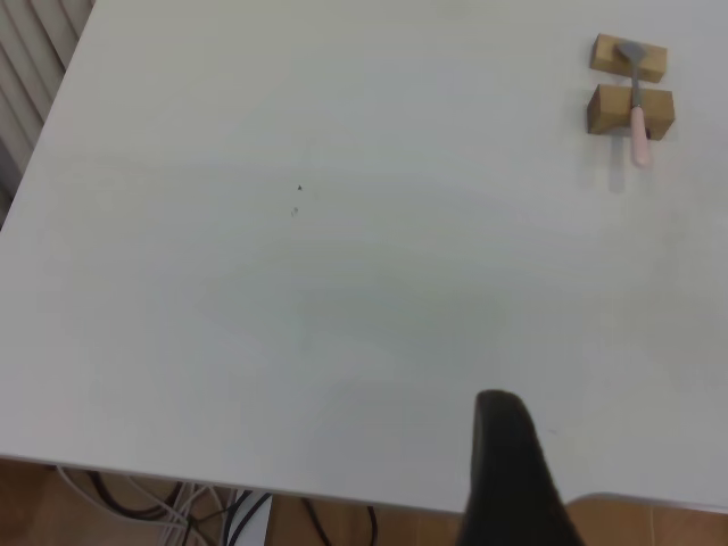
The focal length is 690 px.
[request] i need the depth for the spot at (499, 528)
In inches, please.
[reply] 3.3 inches.
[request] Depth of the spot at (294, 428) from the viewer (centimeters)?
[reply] 47.2 centimeters.
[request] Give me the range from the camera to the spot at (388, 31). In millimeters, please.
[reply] 638 millimeters.
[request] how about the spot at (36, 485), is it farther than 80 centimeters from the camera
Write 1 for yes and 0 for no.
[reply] 1
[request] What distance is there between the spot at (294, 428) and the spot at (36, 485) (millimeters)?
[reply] 974 millimeters.
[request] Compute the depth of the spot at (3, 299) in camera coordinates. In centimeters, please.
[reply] 50.4 centimeters.
